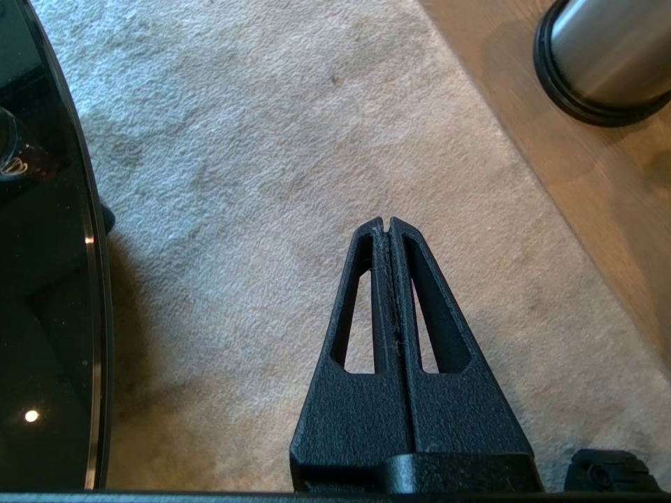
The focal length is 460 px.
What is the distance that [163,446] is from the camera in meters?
0.641

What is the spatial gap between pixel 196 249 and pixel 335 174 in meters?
0.232

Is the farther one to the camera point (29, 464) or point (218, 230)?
point (218, 230)

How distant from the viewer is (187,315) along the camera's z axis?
0.662m

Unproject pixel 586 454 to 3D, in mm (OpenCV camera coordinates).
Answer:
(334, 271, 589)

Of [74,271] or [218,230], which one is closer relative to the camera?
[74,271]

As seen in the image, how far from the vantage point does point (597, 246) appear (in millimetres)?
669

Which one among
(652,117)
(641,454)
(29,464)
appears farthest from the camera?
(652,117)

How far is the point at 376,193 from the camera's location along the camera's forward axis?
682mm

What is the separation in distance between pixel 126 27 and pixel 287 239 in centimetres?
42.3

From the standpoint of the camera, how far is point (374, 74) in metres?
0.706

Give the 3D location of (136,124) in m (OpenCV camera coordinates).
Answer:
(-0.302, -0.192, 0.701)

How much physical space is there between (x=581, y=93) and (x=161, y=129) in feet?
2.084

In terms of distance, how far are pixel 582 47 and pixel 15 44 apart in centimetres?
65.8

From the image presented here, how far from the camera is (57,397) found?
0.226 m

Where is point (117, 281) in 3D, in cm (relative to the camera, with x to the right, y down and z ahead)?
(-31.9, 4.5, 67.1)

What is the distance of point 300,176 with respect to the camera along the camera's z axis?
68.7 centimetres

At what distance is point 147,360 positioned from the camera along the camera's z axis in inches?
25.81

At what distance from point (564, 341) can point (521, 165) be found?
268 mm

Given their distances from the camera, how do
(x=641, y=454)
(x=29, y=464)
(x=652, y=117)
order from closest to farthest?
(x=29, y=464) < (x=641, y=454) < (x=652, y=117)

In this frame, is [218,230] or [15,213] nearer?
[15,213]

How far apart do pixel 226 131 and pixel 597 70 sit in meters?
0.540

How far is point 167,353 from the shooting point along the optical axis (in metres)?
0.656
